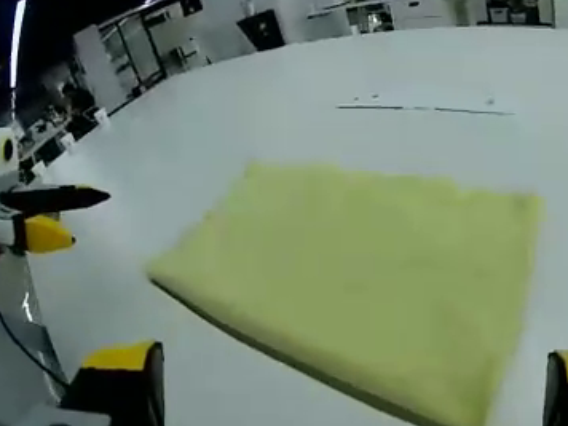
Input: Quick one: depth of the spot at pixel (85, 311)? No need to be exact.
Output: 37 cm.
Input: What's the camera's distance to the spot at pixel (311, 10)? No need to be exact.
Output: I'd say 245 cm.
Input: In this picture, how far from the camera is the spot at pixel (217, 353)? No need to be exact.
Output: Maybe 26 cm.
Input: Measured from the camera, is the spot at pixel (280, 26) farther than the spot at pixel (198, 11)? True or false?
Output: False
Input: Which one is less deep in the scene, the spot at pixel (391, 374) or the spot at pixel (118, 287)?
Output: The nearer one is the spot at pixel (391, 374).
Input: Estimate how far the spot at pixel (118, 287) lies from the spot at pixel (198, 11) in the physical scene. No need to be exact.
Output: Best guess: 340 cm.
